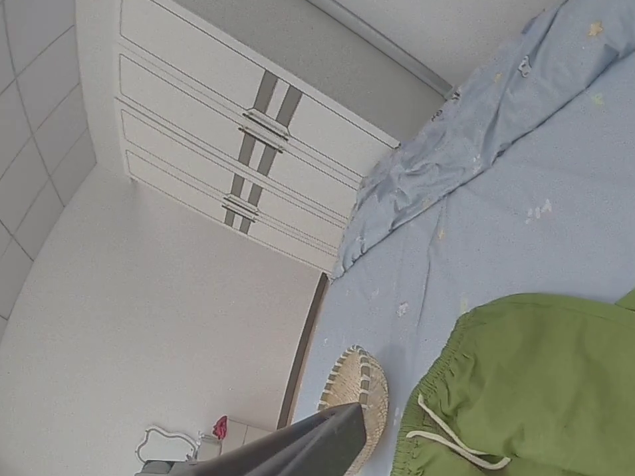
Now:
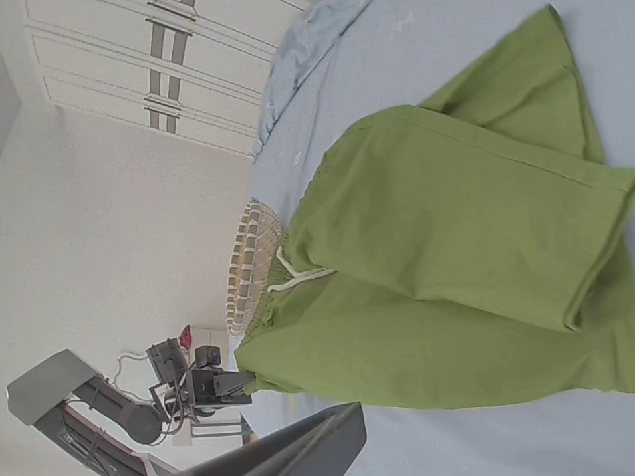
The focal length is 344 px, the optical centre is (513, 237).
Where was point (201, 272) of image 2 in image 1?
[251, 368]
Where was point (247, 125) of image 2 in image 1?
[321, 240]
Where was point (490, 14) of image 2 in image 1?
out of view
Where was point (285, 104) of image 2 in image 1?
[379, 241]
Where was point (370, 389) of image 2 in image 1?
out of view
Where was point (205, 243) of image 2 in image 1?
[259, 341]
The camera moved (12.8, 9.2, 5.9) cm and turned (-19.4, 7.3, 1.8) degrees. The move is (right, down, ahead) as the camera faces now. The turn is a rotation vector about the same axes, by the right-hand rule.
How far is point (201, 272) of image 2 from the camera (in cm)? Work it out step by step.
In image 1: (251, 368)
Lens distortion: too large to triangulate
Depth: about 242.5 cm
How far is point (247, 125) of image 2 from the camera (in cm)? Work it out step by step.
In image 1: (321, 240)
Lens distortion: too large to triangulate
Depth: about 175.3 cm
